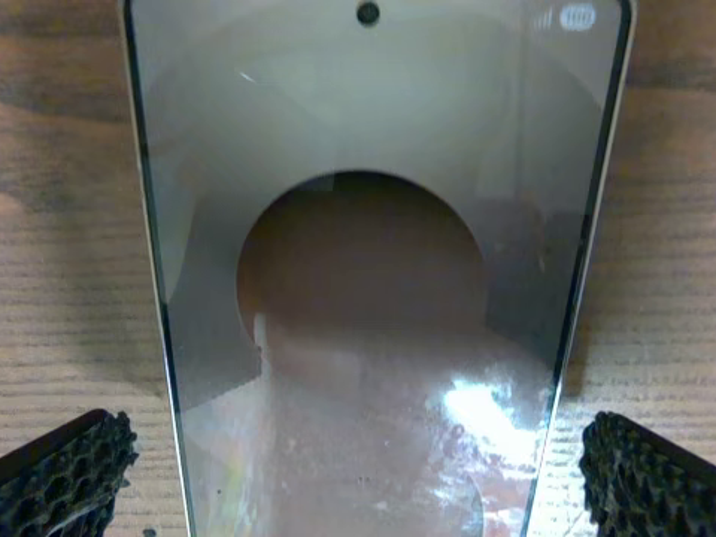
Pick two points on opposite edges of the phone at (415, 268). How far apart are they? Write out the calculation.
Real size ≈ 8.5 cm
Opposite edges: (152, 268), (585, 268)
Apparent size = 585 − 152 = 433 px
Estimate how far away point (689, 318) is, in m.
0.097
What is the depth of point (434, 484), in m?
0.111
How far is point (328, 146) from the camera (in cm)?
8.6
